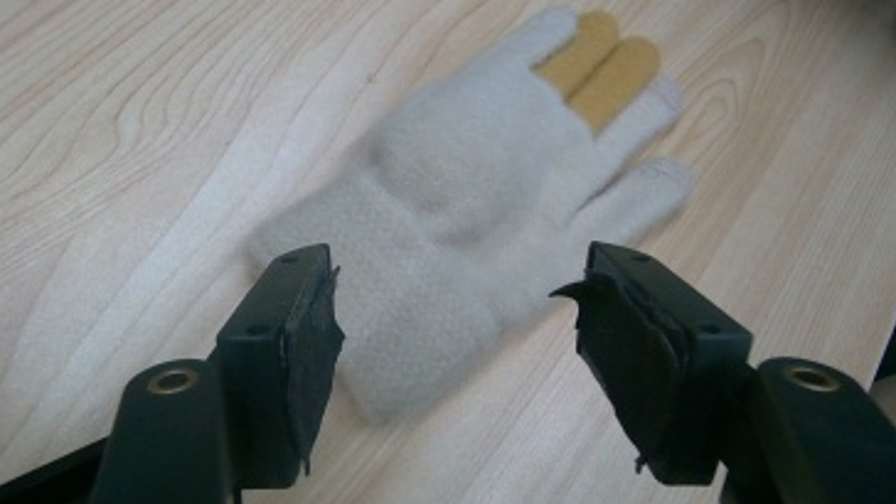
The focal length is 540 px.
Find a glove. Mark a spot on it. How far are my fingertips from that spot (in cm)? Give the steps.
Where the fingertips would meet: pixel (471, 304), depth ≈ 11.2 cm
Glove: pixel (468, 202), depth ≈ 18.8 cm
Forward = object depth - fingertip depth = 18.8 - 11.2 = 7.6 cm
Right of the fingertips ≈ 0.6 cm
Down from the fingertips ≈ -3.5 cm
Total distance = sqrt(forward^2 + right^2 + down^2) = sqrt(7.6^2 + 0.6^2 + (-3.5)^2) = 8.4 cm
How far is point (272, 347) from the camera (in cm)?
7.6
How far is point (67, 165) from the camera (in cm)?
17.7
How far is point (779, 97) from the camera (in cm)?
25.8
